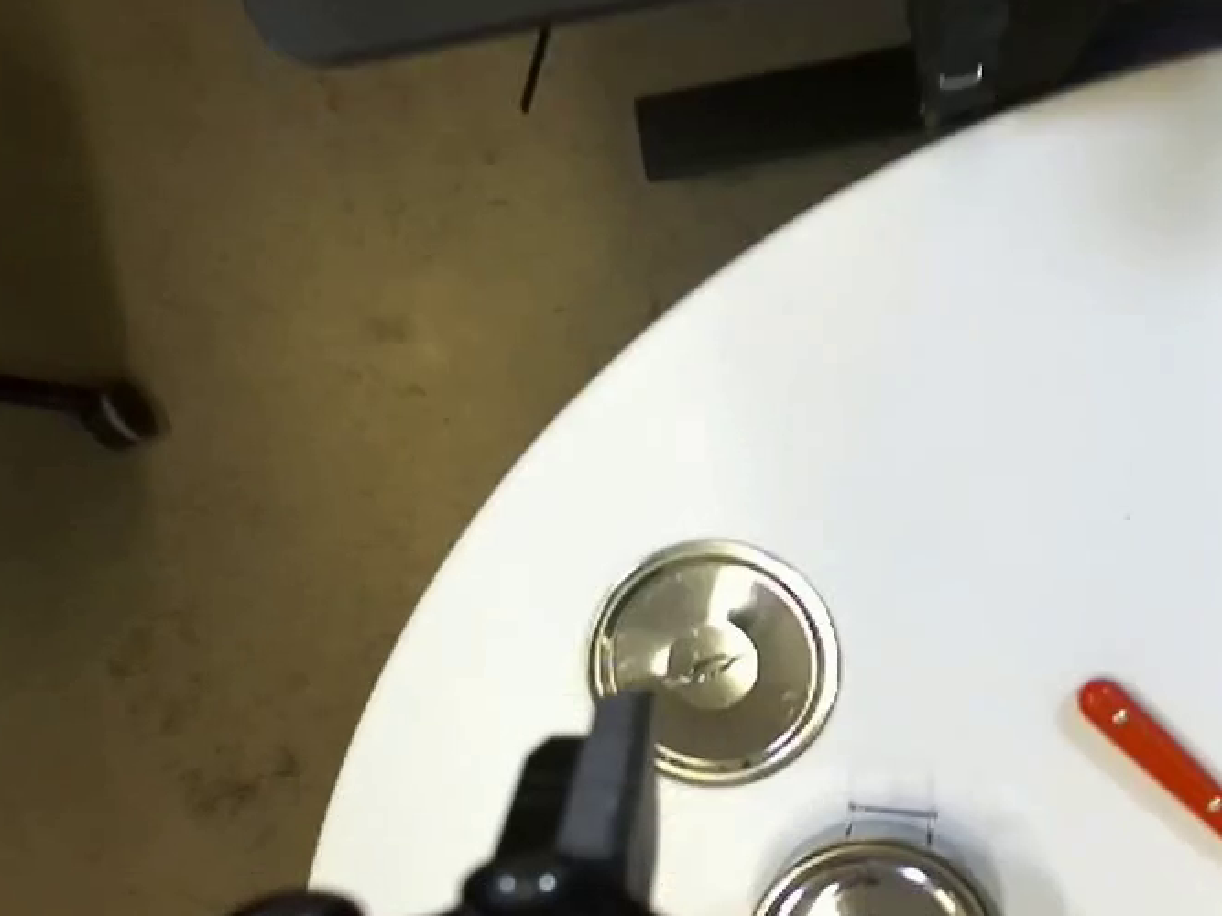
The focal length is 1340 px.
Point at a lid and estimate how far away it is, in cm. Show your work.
Location: (711, 627)
Opposite edges: (636, 570), (801, 749)
Size in the image = √((801 - 636)² + (749 - 570)²) = 243 px
Physical size ≈ 9.7 cm
Depth = focal length · physical size / size in the image = 1340 · 9.7 / 243 = 53.5 cm
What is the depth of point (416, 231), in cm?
142.3
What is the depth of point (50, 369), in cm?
150.1
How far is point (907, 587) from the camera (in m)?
0.523
